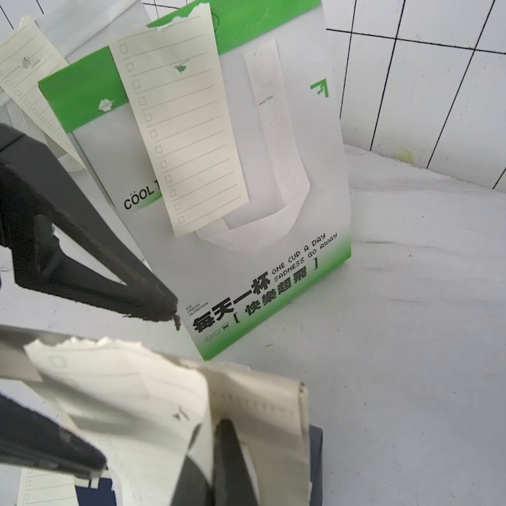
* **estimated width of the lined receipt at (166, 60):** 0.067 meters
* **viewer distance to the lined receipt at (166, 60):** 0.223 meters
